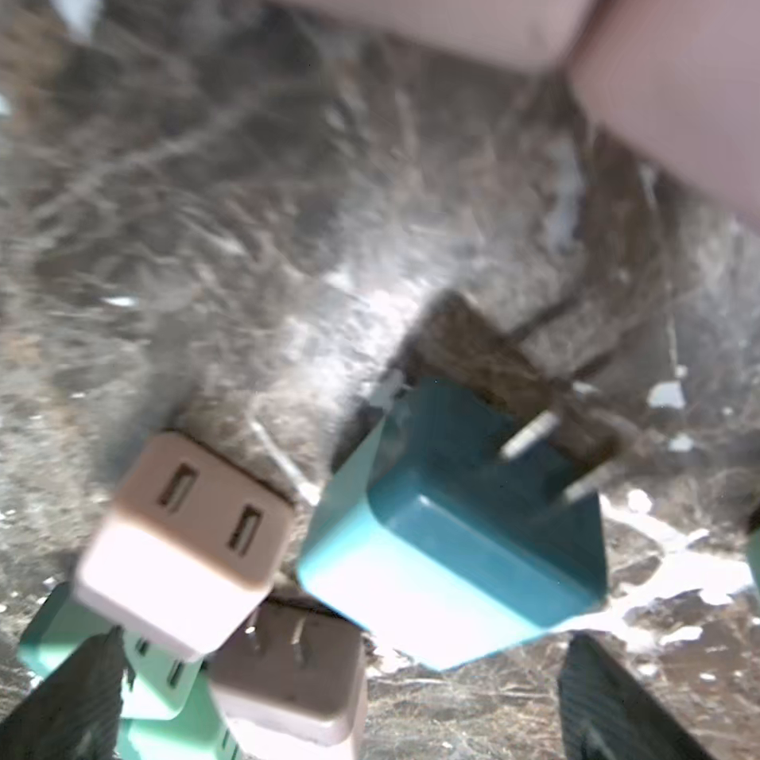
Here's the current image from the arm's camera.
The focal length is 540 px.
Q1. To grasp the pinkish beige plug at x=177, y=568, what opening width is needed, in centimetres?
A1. 3.8 centimetres

